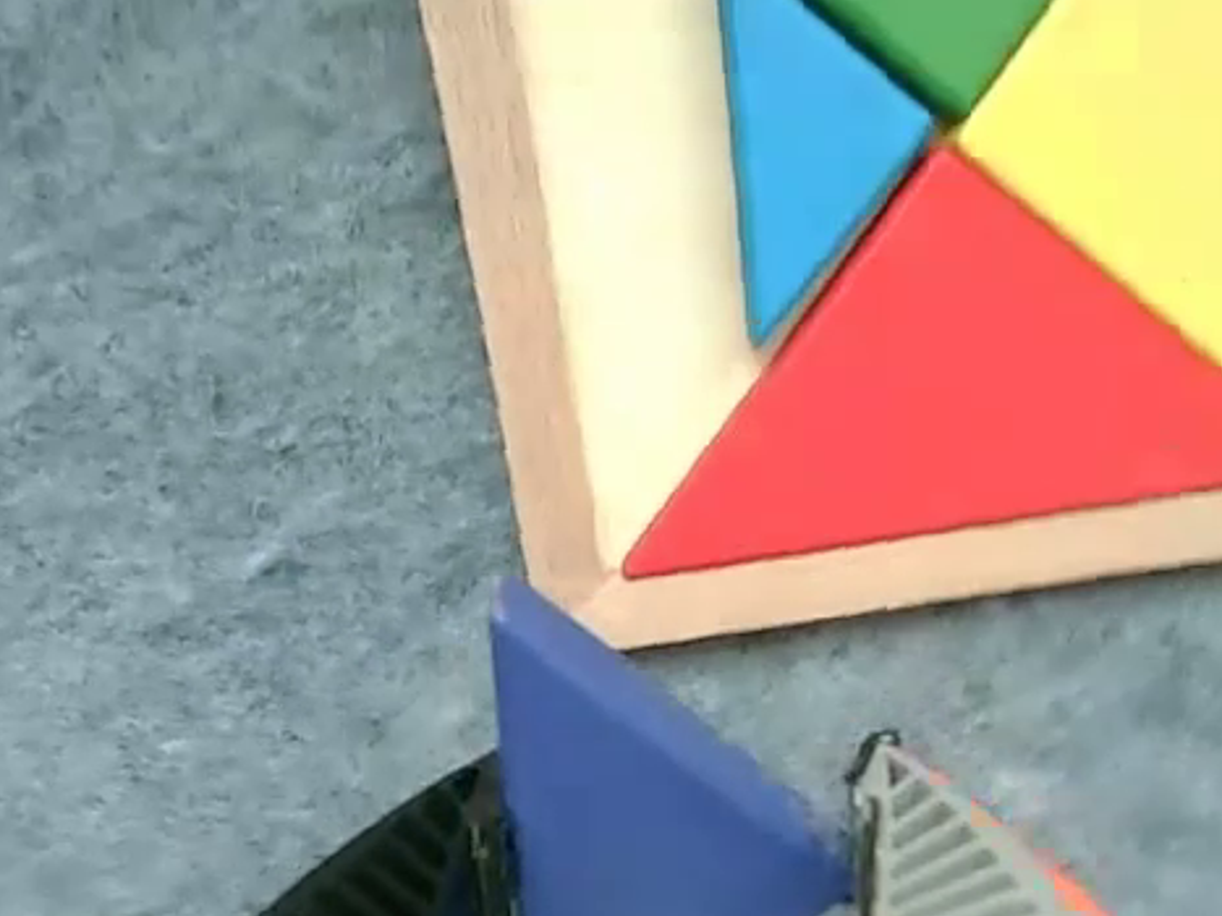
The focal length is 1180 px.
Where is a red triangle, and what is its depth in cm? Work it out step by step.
Position in the image: (974, 380)
Edges: (918, 167), (974, 521)
Size in pixels = sqrt((974 - 918)^2 + (521 - 167)^2) = 358 px
Real size: about 4.7 cm
Distance = focal length * real size / size in pixels = 1180 * 4.7 / 358 = 15.5 cm
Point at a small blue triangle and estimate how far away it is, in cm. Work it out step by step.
Position in the image: (830, 132)
Edges: (736, 166), (918, 150)
Size in pixels = sqrt((918 - 736)^2 + (166 - 150)^2) = 183 px
Real size: about 2.3 cm
Distance = focal length * real size / size in pixels = 1180 * 2.3 / 183 = 14.8 cm
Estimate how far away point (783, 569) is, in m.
0.167
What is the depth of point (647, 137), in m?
0.156
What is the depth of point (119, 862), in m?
0.192
